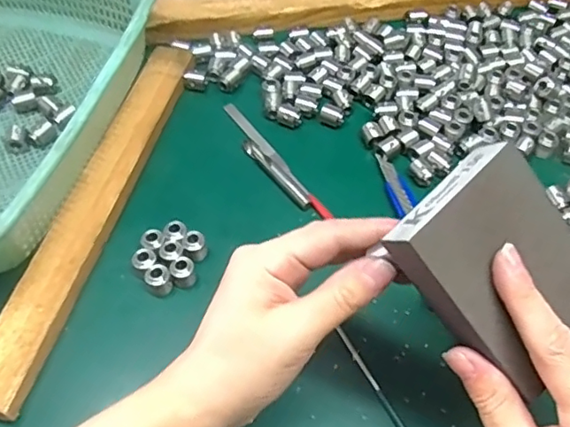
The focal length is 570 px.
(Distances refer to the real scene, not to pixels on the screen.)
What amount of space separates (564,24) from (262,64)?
29.0 cm

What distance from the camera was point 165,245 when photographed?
0.394m

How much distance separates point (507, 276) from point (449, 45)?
1.117 ft

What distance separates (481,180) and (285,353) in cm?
11.3

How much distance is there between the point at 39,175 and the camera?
1.148 feet

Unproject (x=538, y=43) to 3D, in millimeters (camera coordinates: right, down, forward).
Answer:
(233, -156, 522)

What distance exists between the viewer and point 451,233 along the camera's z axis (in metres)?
0.237

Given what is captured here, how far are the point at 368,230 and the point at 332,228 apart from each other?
0.017 metres

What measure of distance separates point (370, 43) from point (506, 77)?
12.4 centimetres

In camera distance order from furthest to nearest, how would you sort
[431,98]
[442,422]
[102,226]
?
[431,98] → [102,226] → [442,422]

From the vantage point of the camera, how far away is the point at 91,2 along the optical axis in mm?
508

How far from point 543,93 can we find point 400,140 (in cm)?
13.1

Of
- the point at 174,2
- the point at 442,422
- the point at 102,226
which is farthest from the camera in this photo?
the point at 174,2

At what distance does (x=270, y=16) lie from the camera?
1.746ft

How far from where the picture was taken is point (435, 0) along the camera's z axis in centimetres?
54.8

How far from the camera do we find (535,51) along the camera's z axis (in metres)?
0.516

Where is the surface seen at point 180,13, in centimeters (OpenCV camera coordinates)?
(-9.5, -18.2, 52.8)

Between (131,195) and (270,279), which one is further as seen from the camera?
(131,195)

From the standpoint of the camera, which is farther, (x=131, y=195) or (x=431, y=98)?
(x=431, y=98)

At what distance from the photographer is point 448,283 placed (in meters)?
0.239

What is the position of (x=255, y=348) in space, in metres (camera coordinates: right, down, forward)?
(-0.013, 0.058, 0.247)

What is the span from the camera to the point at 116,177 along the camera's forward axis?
427 millimetres

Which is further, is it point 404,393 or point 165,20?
point 165,20
